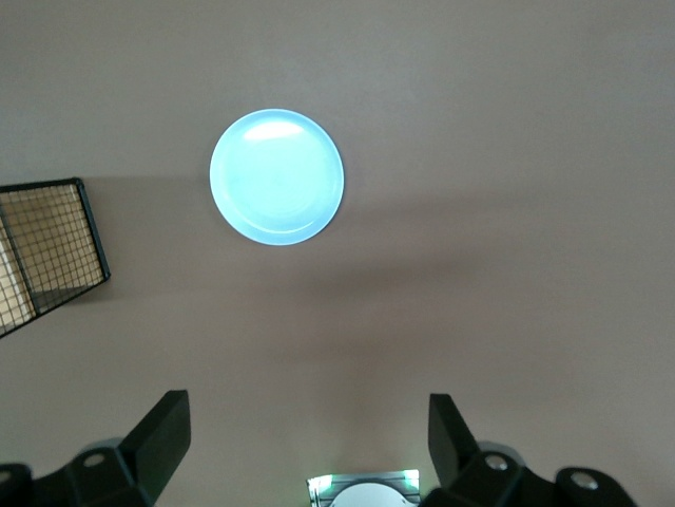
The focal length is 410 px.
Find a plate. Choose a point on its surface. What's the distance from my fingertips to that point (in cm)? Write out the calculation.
Where the fingertips would meet: at (313, 404), depth ≈ 16.4 cm
Plate: at (277, 174), depth ≈ 57.7 cm
Forward = object depth − fingertip depth = 57.7 − 16.4 = 41.3 cm
Right of the fingertips ≈ -7.7 cm
Down from the fingertips ≈ -17.3 cm
Straight-line distance = √(forward² + right² + down²) = √(41.3² + (-7.7)² + (-17.3)²) = 45.4 cm
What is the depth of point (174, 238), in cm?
61.2
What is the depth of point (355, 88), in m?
0.543
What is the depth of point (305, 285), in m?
0.622
